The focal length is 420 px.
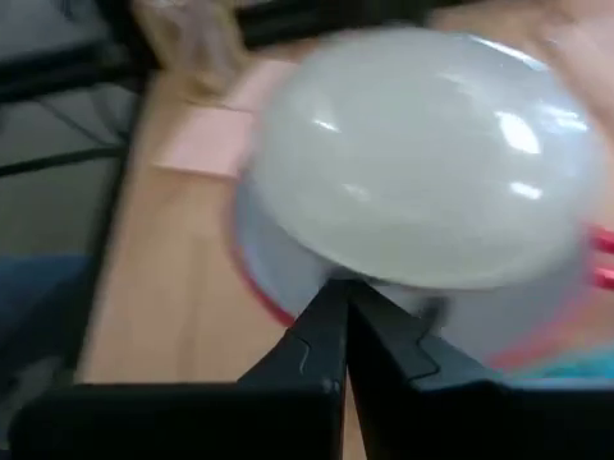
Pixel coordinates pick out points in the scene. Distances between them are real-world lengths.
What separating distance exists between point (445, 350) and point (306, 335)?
0.024 m

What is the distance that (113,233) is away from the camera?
13.57 inches

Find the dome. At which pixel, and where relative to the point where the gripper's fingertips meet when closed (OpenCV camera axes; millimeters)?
[421, 166], offset (18, -36, 3)

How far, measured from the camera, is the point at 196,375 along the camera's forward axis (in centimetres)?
25.8

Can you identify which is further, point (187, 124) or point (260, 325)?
point (187, 124)

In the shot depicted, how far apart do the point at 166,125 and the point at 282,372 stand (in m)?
0.401

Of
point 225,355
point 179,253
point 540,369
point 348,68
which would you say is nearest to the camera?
point 348,68

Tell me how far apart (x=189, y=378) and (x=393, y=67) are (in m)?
0.216

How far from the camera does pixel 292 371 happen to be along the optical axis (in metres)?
0.061

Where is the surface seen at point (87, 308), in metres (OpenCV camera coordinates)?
(-0.160, 0.057, 0.304)

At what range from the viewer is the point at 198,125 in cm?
40.6

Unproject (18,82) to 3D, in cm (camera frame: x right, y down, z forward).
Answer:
(-33.9, -17.4, 49.1)

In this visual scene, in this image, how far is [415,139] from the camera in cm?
11.5

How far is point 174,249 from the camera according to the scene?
32.2cm

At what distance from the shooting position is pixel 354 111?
0.395 feet

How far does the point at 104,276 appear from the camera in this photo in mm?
320

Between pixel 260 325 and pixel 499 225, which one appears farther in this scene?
pixel 260 325

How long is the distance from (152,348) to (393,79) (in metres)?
0.233
